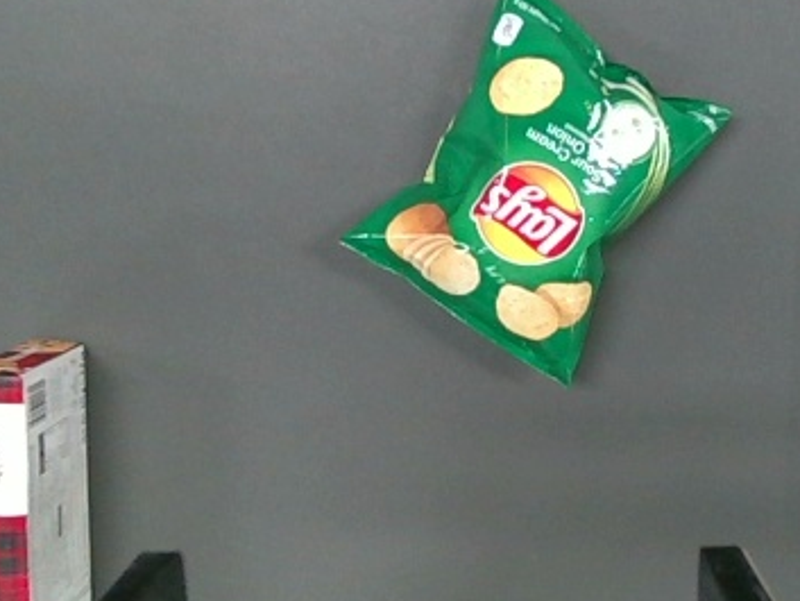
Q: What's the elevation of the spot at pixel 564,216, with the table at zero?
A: approx. 78 millimetres
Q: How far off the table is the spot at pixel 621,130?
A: approx. 68 millimetres
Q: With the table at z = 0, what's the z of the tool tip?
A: approx. 445 millimetres
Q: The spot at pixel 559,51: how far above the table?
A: approx. 54 millimetres
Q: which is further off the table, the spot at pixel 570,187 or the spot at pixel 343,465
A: the spot at pixel 570,187
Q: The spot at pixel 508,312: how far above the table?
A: approx. 64 millimetres
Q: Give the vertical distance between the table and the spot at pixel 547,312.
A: approx. 67 millimetres
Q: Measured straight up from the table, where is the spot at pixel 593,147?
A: approx. 72 millimetres
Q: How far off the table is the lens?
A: approx. 599 millimetres
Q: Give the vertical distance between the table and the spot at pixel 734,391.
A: approx. 0 millimetres
